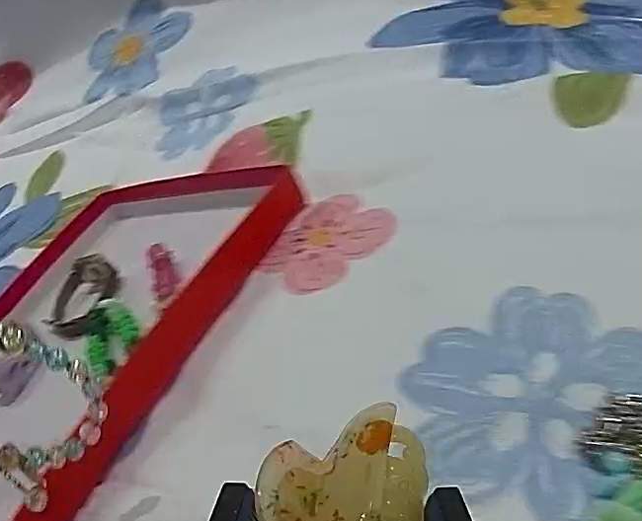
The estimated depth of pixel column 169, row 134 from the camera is 556 mm.
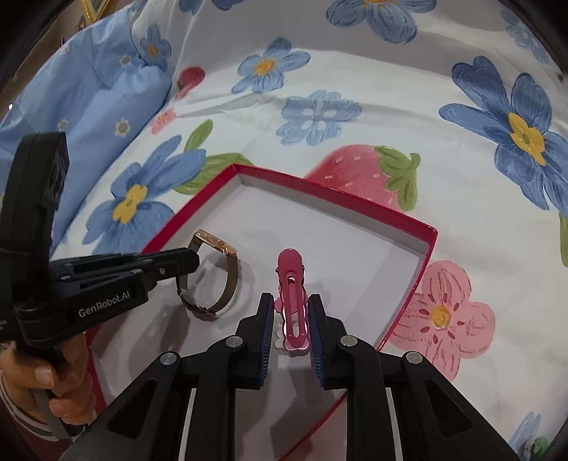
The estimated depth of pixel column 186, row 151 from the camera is 292 mm.
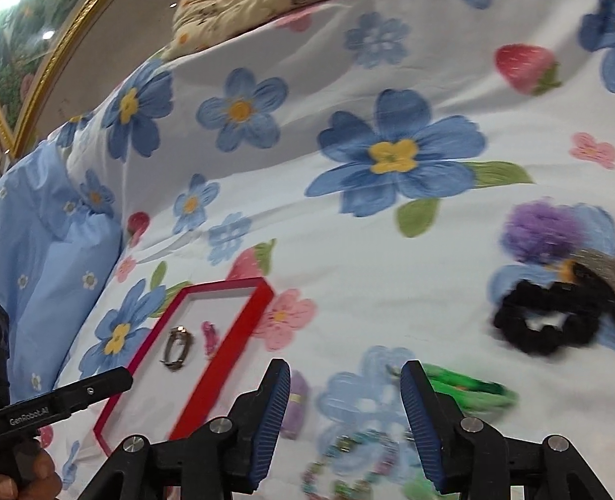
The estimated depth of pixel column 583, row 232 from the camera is 191 mm.
